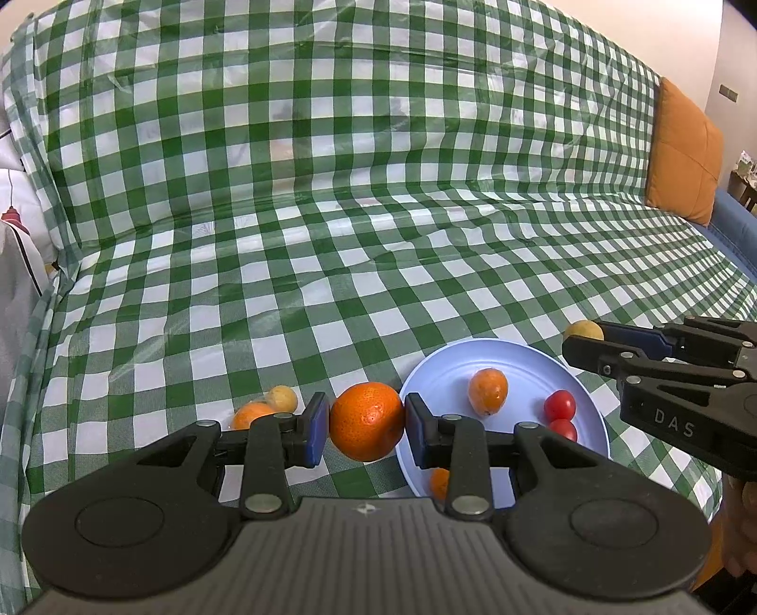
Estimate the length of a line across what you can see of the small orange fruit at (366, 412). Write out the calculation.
Actual size ≈ 3.4 cm
Edge pixels: (366, 382), (366, 461)
Apparent size = 461 − 382 = 79 px
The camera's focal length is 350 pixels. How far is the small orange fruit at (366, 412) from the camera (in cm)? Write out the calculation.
Distance from the camera = focal length × actual size ÷ apparent size = 350 × 3.4 ÷ 79 = 15.1 cm
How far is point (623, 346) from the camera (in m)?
0.15
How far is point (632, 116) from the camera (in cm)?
64.7
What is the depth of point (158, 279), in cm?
37.4
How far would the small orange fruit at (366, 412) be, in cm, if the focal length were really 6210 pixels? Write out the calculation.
Distance from the camera = focal length × actual size ÷ apparent size = 6210 × 3.4 ÷ 79 = 267.3 cm
